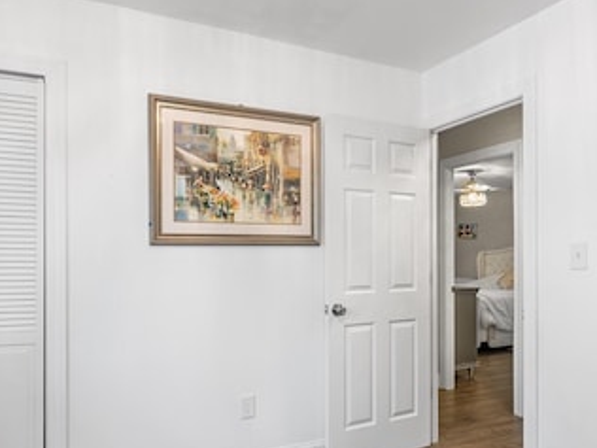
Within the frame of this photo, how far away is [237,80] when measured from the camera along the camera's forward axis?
3009mm

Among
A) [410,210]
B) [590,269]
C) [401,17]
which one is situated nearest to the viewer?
[590,269]

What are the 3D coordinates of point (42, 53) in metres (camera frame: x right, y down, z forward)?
(-1.21, -0.80, 2.60)

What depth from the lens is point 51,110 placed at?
2.58 metres

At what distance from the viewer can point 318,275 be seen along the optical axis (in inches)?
124

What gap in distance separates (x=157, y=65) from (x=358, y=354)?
1967 mm

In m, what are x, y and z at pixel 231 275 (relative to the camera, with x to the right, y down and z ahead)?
(-0.37, 0.29, 2.92)

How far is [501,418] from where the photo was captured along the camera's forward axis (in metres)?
3.82

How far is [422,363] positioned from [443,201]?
1782 millimetres

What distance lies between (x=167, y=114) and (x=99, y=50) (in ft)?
1.41

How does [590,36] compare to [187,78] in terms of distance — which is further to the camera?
[187,78]

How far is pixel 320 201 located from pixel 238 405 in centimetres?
128

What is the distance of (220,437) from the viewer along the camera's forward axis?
2.82 meters

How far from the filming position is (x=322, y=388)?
10.2 feet

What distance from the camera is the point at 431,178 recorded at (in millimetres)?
3485

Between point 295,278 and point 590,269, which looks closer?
point 590,269

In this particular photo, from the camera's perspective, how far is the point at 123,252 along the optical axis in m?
2.68

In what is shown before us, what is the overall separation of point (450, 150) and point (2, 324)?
3.73 m

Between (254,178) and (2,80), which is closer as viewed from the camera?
(2,80)

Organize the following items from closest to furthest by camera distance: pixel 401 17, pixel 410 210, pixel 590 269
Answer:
pixel 590 269, pixel 401 17, pixel 410 210

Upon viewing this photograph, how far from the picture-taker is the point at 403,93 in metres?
3.52

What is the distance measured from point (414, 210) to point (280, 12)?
1443mm

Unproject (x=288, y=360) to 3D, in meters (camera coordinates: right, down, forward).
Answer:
(-0.05, 0.81, 3.03)
